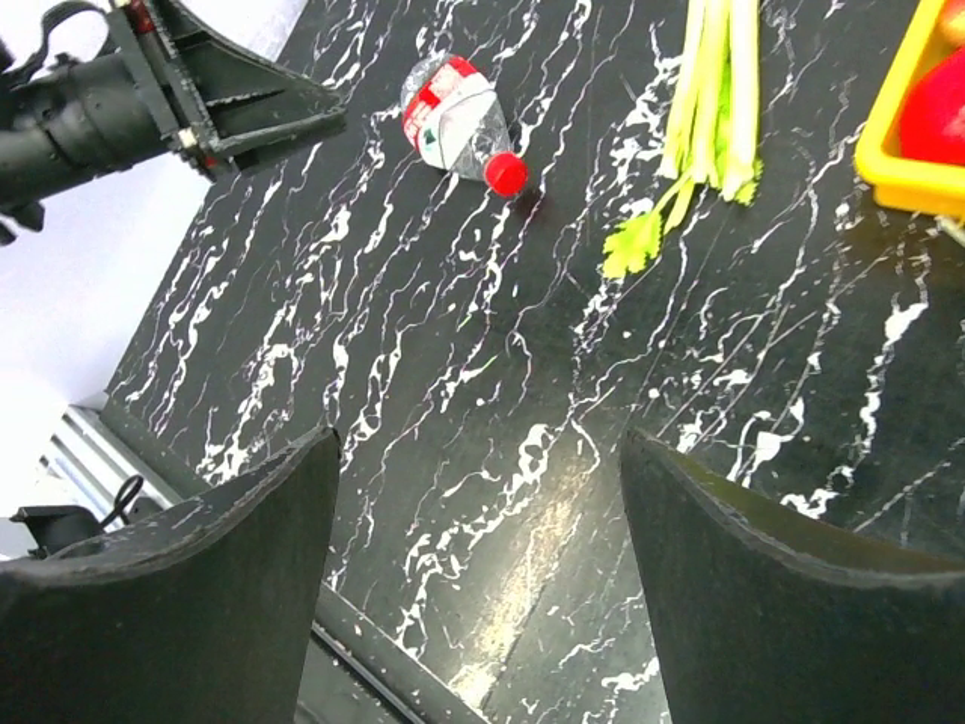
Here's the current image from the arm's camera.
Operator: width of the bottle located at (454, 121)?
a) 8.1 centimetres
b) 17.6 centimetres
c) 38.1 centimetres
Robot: a
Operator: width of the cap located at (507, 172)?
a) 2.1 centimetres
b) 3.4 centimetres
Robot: b
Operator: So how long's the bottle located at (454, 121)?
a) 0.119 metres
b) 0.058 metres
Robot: a
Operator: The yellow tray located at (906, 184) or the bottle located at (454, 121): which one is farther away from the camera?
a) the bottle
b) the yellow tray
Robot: a
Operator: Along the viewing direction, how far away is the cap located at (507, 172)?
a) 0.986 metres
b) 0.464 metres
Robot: b
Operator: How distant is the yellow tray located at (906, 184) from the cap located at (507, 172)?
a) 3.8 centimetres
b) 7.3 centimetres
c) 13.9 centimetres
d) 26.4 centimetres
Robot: d
